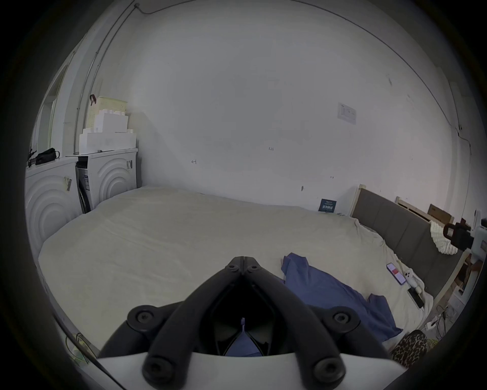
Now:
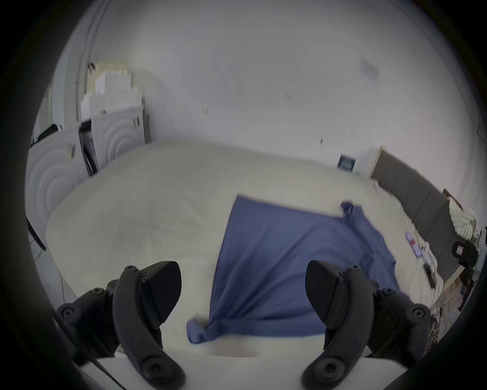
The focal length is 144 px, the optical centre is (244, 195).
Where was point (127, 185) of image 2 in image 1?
[120, 232]
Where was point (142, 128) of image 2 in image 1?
[134, 171]
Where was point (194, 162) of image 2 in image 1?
[182, 214]
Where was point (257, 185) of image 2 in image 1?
[239, 240]
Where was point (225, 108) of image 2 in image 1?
[212, 159]
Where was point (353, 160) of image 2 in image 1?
[334, 202]
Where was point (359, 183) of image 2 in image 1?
[339, 225]
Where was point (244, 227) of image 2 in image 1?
hidden
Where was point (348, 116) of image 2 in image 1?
[327, 161]
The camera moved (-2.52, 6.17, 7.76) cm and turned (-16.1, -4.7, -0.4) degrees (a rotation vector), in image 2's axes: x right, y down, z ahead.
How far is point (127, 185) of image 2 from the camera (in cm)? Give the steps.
In image 1: (120, 232)
Lens distortion: too large to triangulate
Depth ≈ 48.6 cm
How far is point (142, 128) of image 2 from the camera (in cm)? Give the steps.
In image 1: (134, 171)
Lens distortion: too large to triangulate
Depth ≈ 100.4 cm
